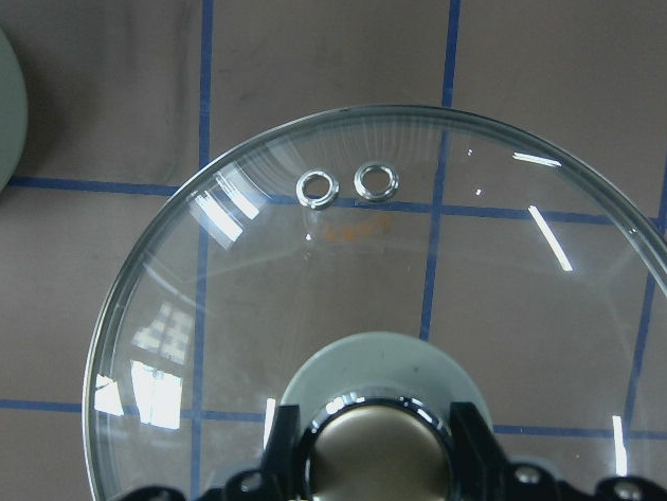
The camera is separated from point (43, 470) by fifty-four centimetres.
Point (328, 202) appears at a camera distance of twenty-seven centimetres.
As the crow flies, point (172, 488) to point (490, 285) is forty-five centimetres.
Point (155, 478) sits twenty-three centimetres from the camera.
In terms of distance to the camera, between point (607, 290) and point (172, 488) the larger belongs to point (607, 290).
